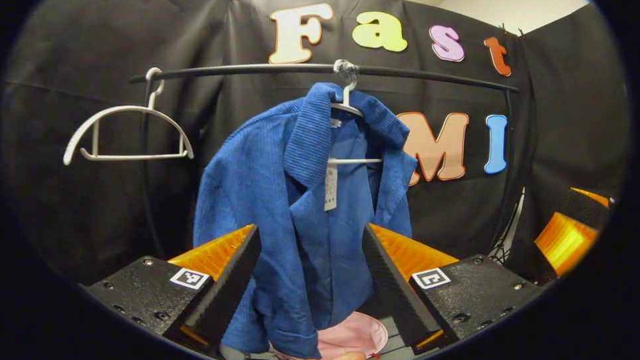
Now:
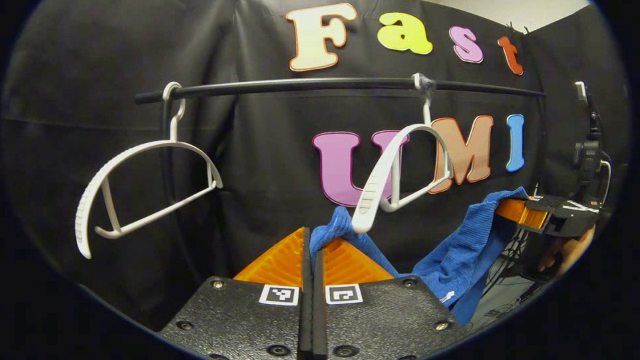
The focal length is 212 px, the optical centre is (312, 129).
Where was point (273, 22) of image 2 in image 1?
[259, 21]
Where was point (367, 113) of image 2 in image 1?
hidden
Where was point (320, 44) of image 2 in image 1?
[297, 41]
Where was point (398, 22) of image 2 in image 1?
[375, 21]
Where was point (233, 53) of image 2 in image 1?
[221, 48]
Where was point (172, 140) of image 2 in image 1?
[148, 108]
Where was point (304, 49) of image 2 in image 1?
[282, 45]
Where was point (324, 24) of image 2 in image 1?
[302, 23]
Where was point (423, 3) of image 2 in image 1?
[406, 3]
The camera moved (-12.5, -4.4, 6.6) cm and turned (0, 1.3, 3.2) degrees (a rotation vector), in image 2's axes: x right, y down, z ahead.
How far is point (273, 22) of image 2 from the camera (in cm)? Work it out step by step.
Same point in image 1: (259, 21)
Lens distortion: too large to triangulate
Depth by eye ~ 72.8 cm
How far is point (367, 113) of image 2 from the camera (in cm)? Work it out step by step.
Same point in image 1: hidden, so can't triangulate
Depth by eye ~ 67.0 cm
